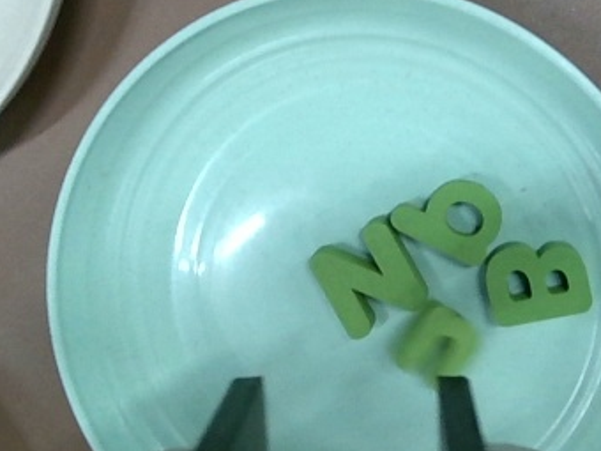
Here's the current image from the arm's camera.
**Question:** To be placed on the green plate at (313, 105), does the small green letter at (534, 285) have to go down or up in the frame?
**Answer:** up

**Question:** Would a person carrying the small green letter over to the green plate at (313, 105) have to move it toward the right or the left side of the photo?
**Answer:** left

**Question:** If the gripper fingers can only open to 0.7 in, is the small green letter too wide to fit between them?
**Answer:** Yes

